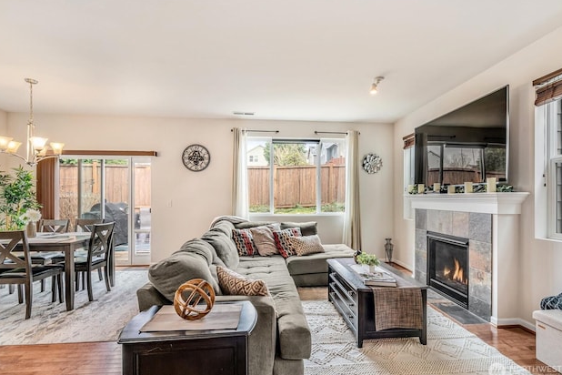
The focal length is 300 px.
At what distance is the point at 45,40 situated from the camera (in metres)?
2.67

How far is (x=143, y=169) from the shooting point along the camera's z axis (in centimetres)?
544

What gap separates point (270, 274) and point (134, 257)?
3.39 meters

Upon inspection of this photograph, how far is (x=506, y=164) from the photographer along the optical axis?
9.60ft

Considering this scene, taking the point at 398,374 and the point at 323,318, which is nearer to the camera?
the point at 398,374

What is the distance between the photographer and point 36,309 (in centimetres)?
332

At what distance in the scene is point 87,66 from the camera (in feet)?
10.6

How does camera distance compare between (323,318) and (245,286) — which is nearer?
(245,286)

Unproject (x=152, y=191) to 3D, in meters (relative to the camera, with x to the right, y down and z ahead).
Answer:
(-2.30, 0.07, 5.38)

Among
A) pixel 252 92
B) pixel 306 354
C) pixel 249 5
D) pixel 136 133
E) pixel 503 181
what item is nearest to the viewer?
pixel 306 354

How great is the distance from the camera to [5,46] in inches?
109

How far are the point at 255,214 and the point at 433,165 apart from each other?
3.04 meters

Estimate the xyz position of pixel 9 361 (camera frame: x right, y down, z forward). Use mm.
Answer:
(-2124, 1363, 2345)

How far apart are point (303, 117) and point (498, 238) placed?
3.51 m

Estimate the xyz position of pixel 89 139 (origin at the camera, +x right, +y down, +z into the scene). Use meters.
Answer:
(-3.34, -0.83, 5.26)

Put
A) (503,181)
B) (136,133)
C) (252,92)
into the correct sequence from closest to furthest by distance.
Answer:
1. (503,181)
2. (252,92)
3. (136,133)

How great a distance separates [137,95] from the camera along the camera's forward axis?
13.7 ft

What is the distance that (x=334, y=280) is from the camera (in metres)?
3.38

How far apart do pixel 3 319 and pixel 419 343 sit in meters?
4.07

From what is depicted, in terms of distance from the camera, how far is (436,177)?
396 cm

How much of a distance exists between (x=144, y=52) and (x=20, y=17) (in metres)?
0.90

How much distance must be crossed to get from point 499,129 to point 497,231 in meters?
1.01

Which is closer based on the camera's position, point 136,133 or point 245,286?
point 245,286
